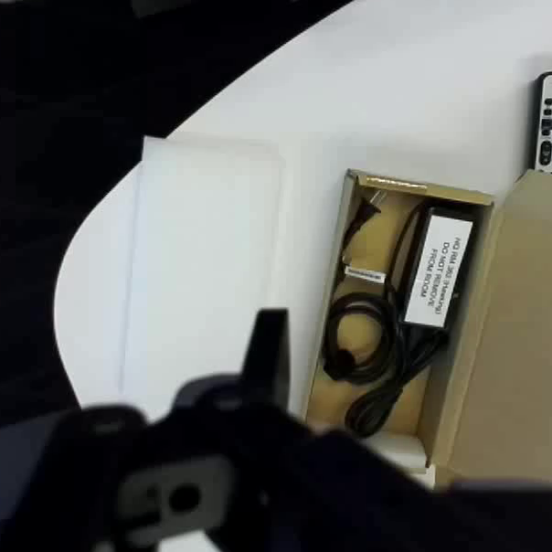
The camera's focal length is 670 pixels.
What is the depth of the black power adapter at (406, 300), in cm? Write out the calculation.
Physical size ~ 18.8 cm
Opposite edges: (346, 380), (472, 215)
Size in the image = sqrt((472 - 346)**2 + (380 - 215)**2) = 208 px
Depth = focal length * physical size / size in the image = 670 * 18.8 / 208 = 60.6 cm
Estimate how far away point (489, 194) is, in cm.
61.5
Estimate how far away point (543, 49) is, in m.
0.59
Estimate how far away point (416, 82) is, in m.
0.58
